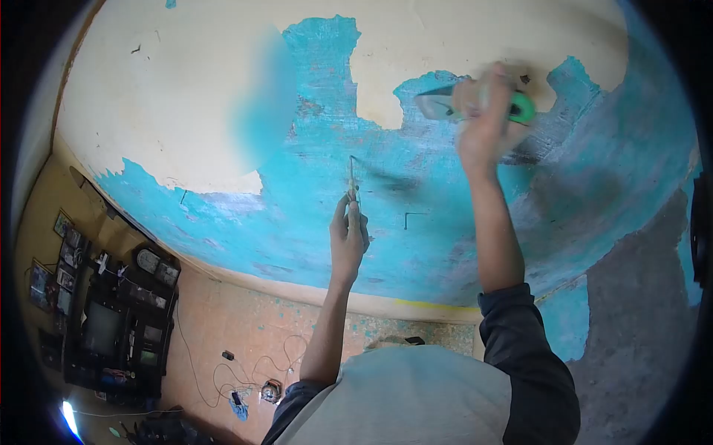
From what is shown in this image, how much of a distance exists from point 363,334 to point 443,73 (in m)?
2.073

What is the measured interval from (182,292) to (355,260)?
2.931 metres

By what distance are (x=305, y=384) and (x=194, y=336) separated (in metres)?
2.438

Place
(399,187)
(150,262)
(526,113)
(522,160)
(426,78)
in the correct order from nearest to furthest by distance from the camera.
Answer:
(526,113), (426,78), (522,160), (399,187), (150,262)

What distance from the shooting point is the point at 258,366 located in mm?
1734

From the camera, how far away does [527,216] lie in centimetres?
44.8

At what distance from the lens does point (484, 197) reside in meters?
0.243

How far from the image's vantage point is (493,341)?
28.7cm

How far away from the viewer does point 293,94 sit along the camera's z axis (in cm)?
30.5

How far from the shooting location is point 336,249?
37.9 centimetres

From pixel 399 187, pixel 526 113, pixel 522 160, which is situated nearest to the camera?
pixel 526 113

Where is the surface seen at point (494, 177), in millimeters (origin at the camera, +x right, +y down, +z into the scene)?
(150, -58, 221)

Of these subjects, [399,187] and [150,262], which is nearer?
[399,187]

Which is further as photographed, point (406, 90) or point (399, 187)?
point (399, 187)

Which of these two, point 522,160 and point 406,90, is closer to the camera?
point 406,90

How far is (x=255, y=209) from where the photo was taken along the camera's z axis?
2.191 ft

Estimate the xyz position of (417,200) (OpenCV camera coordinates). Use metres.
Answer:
(0.127, -0.065, 0.498)

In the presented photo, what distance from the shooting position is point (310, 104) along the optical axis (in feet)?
1.049

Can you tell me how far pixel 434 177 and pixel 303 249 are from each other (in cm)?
62.5

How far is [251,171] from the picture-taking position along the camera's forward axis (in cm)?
49.9

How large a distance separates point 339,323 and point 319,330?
0.133 ft

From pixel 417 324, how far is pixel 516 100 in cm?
212.0

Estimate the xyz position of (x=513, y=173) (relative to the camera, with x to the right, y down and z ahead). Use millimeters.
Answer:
(297, -109, 361)
